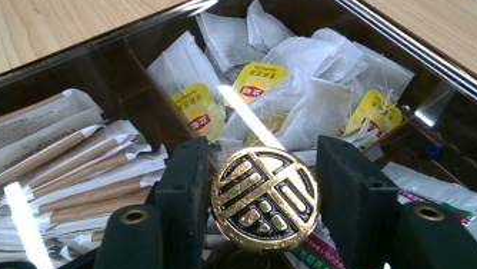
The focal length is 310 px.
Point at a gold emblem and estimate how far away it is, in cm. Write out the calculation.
Position in the image: (264, 195)
Endpoints: (212, 199), (319, 199)
Span in the image = 319 − 212 = 107 px
Physical span ≈ 3.0 cm
Depth = focal length × physical span / span in the image = 310 × 3.0 / 107 = 8.7 cm
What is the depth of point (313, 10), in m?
0.202
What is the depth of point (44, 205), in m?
0.132
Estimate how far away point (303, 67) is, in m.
0.162
